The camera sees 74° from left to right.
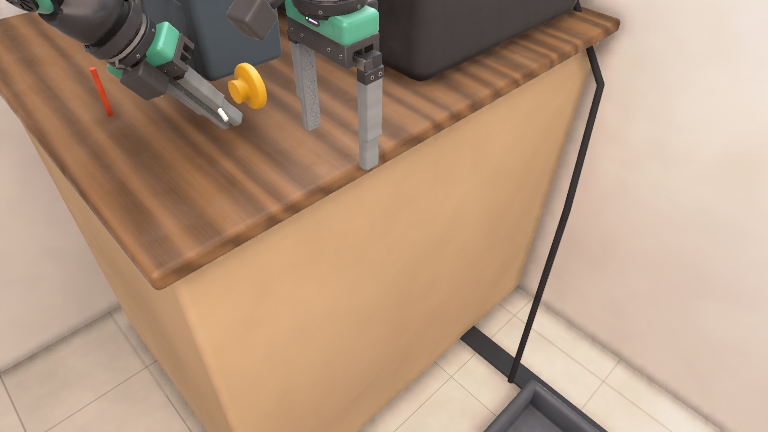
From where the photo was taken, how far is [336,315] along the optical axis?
88.9 centimetres

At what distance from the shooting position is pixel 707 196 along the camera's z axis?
1067 millimetres

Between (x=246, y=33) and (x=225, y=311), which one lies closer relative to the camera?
(x=246, y=33)

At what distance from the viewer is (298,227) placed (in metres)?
0.686

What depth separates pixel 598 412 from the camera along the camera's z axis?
135.1 centimetres

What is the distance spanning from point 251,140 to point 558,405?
3.358 feet

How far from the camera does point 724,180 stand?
1.027m

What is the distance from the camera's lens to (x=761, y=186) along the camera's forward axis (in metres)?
0.982

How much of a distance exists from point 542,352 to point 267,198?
1.140 metres

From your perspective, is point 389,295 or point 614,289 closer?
point 389,295

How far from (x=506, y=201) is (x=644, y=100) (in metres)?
0.355

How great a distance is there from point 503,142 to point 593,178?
37.5 centimetres

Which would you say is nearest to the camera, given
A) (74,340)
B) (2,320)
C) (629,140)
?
(629,140)

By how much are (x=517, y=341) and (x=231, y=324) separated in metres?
1.035

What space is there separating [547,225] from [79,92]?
1156 millimetres

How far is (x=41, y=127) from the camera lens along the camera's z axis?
2.287ft

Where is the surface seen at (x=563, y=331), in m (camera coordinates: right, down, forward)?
(0.542, 0.349, 1.534)

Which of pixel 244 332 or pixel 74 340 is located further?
pixel 74 340

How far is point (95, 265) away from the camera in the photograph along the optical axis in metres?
1.420

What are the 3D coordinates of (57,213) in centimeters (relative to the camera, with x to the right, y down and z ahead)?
(-81.4, -0.6, 126.5)

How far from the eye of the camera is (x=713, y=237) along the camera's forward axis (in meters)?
1.099

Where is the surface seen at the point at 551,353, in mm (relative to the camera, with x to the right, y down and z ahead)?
(488, 400, 1477)

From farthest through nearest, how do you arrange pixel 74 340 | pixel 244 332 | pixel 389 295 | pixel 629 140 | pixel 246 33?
pixel 74 340, pixel 629 140, pixel 389 295, pixel 244 332, pixel 246 33
